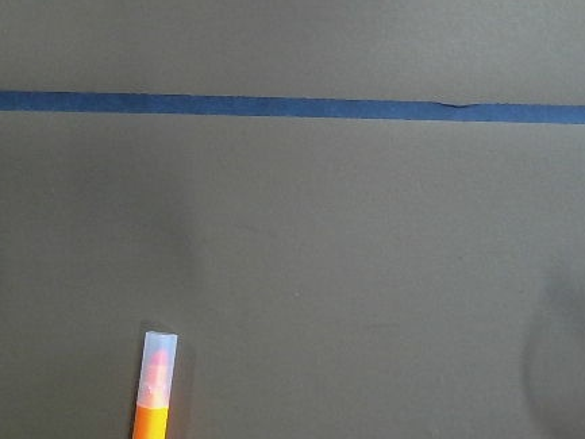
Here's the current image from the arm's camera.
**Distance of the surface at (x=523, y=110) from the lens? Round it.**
The depth is 13 inches.

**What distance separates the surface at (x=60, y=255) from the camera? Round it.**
It's 13 inches away.

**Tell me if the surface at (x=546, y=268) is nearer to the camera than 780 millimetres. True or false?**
true

